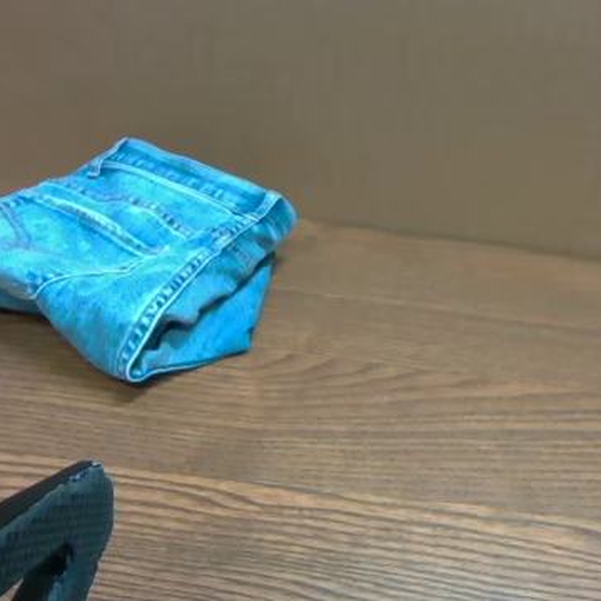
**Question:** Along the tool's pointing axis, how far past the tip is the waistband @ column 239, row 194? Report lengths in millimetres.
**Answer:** About 397 millimeters.

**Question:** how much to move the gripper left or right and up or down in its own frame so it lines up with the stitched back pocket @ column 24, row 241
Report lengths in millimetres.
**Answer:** Left: 236 millimeters, down: 52 millimeters.

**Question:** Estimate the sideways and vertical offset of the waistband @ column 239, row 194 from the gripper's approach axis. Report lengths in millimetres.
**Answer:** Left: 117 millimeters, down: 53 millimeters.

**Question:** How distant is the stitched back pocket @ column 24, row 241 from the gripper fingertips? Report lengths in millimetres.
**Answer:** About 366 millimeters.

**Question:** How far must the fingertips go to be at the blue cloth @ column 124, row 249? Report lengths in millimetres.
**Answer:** About 360 millimeters.

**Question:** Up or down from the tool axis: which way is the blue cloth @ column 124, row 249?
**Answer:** Down.

